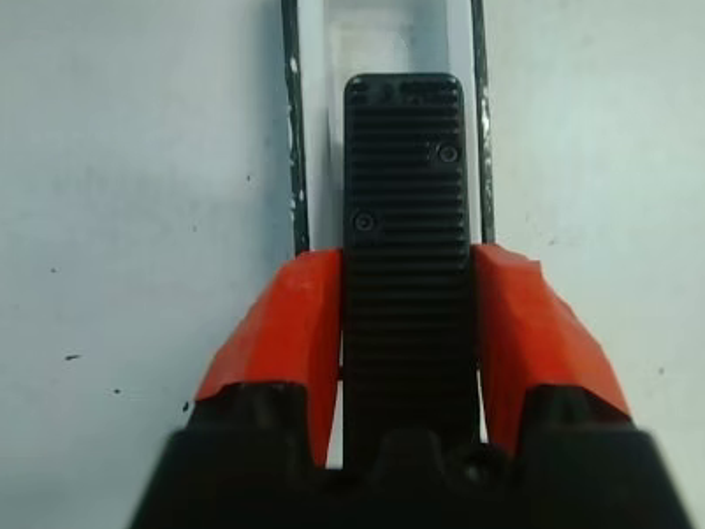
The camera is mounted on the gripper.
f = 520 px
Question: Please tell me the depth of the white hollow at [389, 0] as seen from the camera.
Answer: Close to 0.143 m.

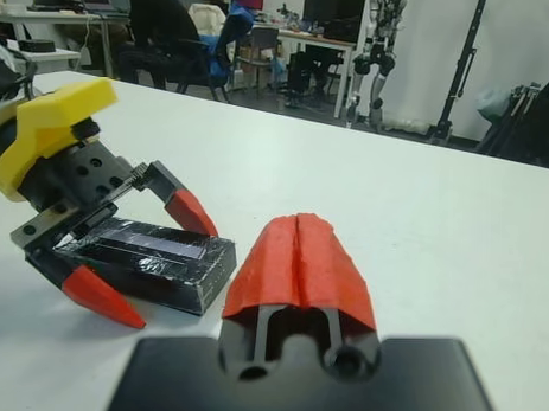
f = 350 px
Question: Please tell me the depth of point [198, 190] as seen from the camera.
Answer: Close to 0.379 m.

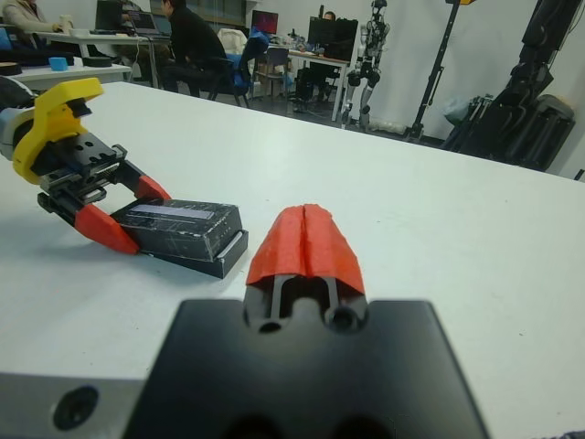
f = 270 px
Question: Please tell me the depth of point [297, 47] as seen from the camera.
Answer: Close to 3.483 m.

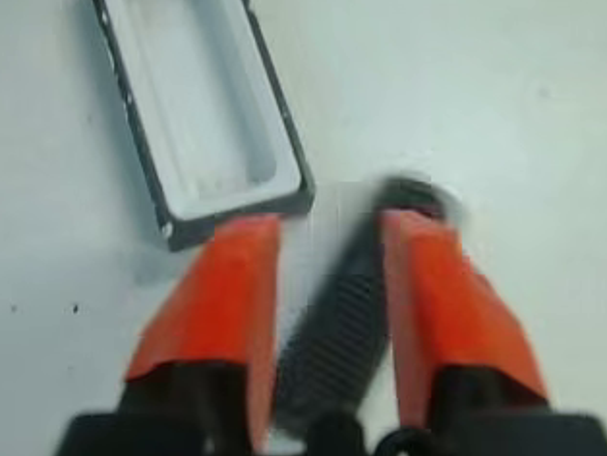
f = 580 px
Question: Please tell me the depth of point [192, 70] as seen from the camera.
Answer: Close to 0.212 m.

